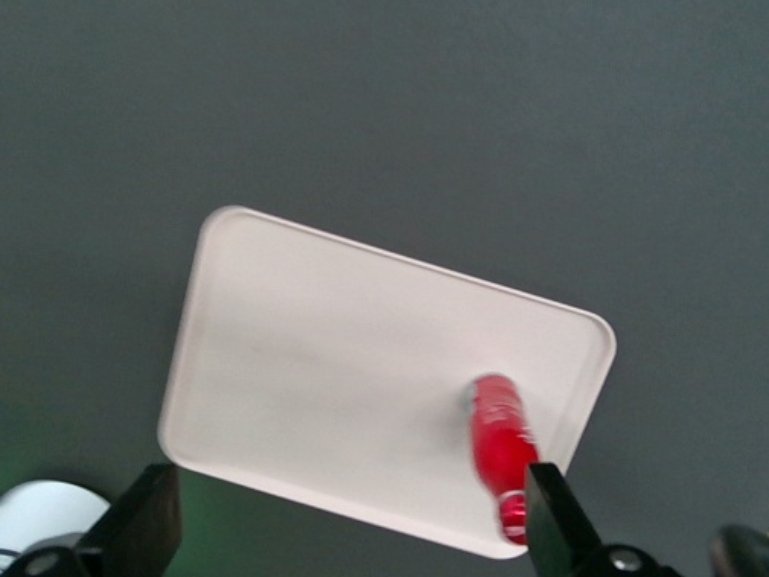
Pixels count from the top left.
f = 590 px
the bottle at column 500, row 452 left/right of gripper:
right
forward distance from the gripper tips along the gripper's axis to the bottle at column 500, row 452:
9.5 inches
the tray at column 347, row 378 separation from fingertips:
15.0 inches
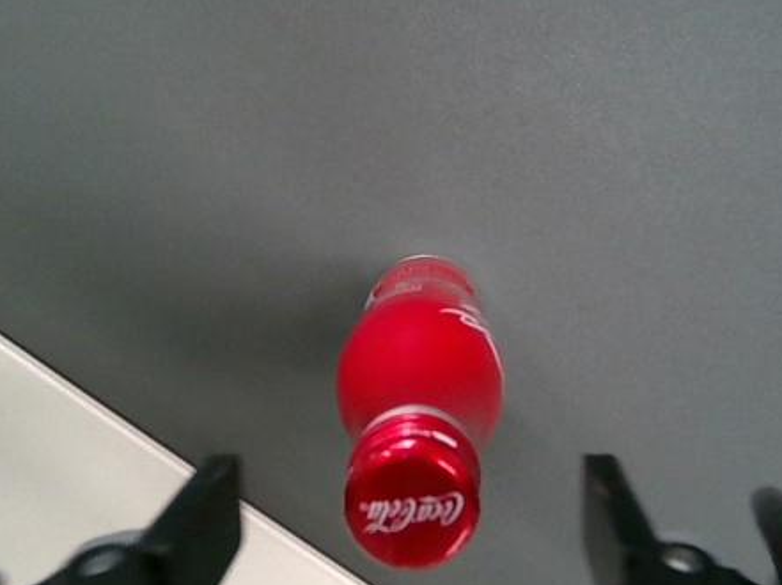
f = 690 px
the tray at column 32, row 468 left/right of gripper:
left
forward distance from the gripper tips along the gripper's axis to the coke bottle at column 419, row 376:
0.5 inches
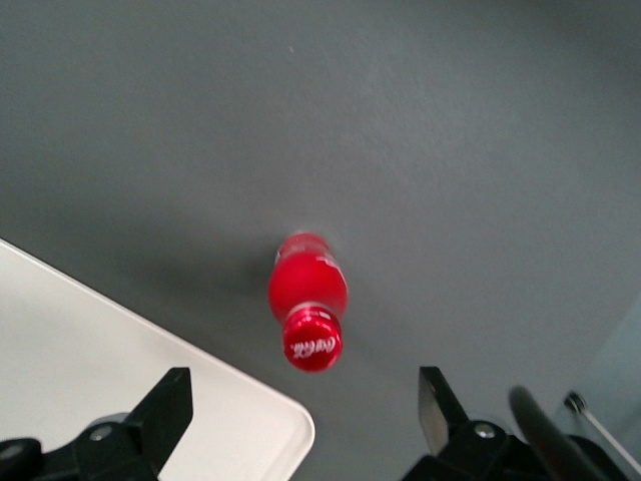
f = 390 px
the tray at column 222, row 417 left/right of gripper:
left
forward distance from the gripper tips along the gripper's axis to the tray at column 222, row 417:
7.4 inches
